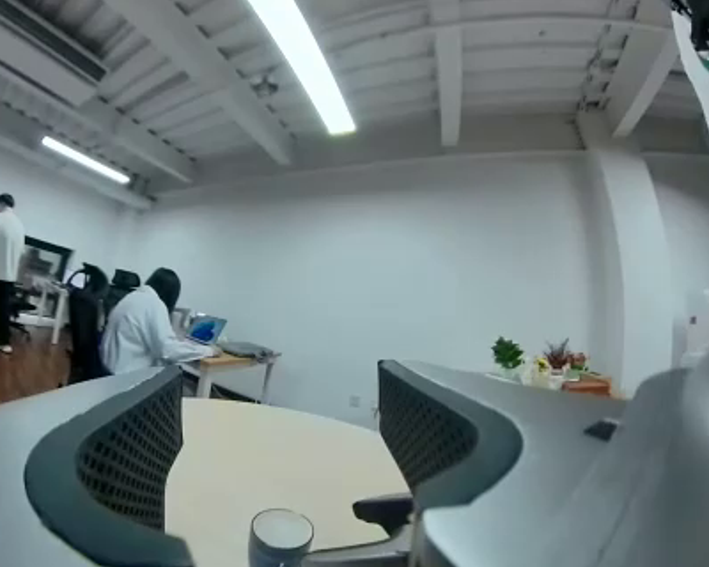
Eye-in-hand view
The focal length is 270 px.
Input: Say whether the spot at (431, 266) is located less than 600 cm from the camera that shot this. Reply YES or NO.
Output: YES.
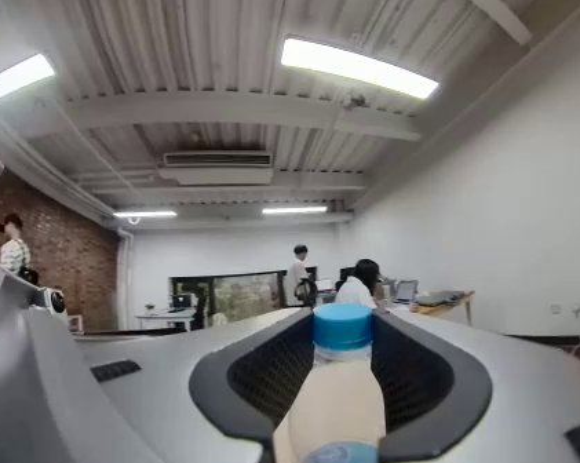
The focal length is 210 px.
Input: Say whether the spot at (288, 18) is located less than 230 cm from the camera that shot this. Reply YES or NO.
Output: YES.
